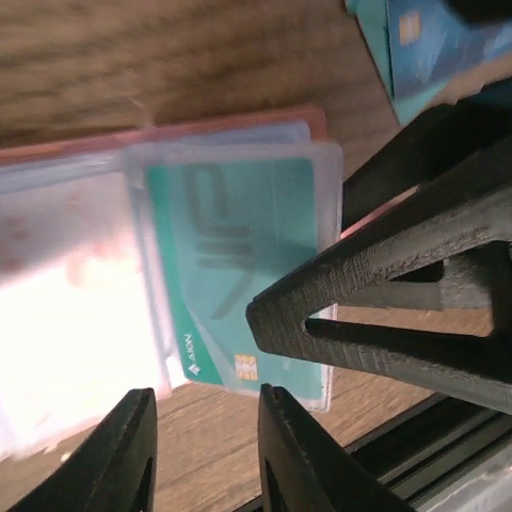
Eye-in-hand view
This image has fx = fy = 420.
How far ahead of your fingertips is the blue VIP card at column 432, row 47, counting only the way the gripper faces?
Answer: ~5.1 inches
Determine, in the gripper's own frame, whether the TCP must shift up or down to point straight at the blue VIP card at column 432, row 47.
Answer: Up
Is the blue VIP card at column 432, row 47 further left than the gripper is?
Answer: No
